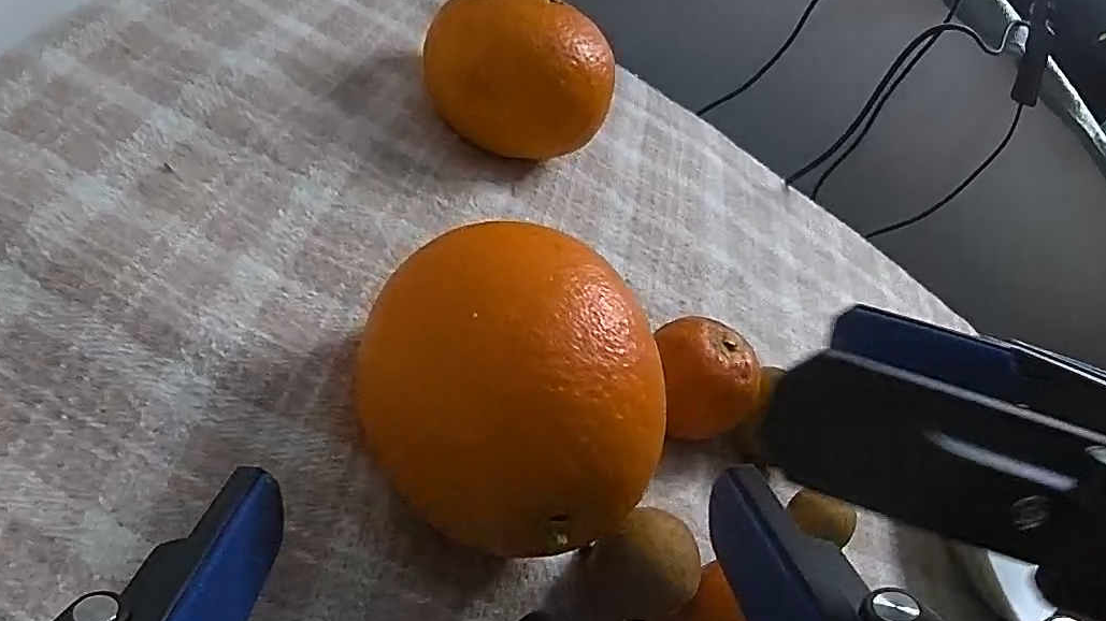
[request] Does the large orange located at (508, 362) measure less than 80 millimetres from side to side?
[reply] Yep
